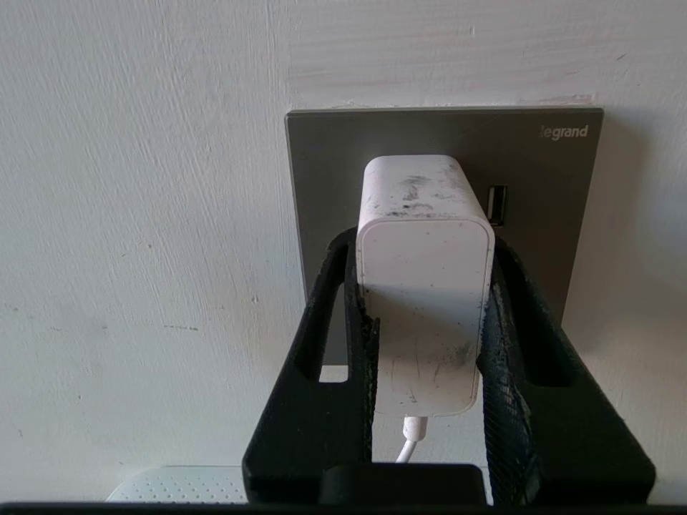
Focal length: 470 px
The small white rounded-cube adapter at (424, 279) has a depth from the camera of 4 inches.
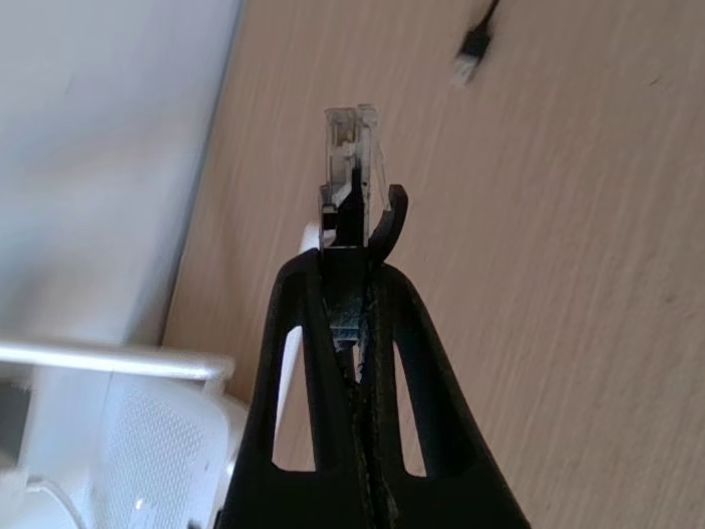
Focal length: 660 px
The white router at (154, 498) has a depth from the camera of 17 inches.
